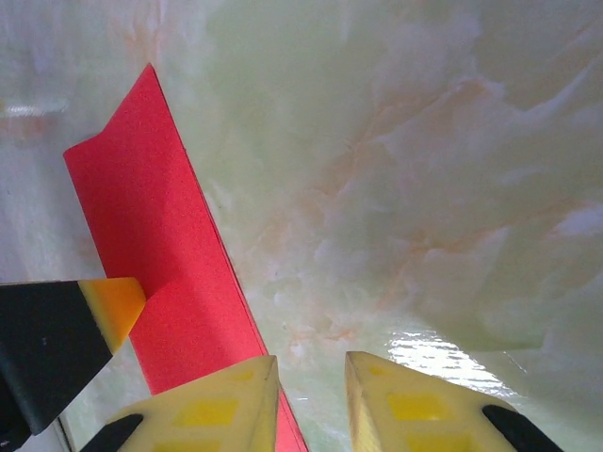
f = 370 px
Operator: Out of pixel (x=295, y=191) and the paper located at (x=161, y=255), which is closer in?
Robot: Pixel (x=295, y=191)
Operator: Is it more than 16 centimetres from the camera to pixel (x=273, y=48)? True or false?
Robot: False
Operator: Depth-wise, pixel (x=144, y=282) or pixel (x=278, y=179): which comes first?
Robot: Pixel (x=278, y=179)
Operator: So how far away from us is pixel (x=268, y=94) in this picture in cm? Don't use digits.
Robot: Eleven centimetres
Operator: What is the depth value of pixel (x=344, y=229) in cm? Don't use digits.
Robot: Eleven centimetres
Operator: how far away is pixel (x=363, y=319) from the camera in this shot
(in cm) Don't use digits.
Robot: Eleven centimetres
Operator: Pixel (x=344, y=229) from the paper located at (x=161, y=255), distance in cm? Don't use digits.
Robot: Eleven centimetres
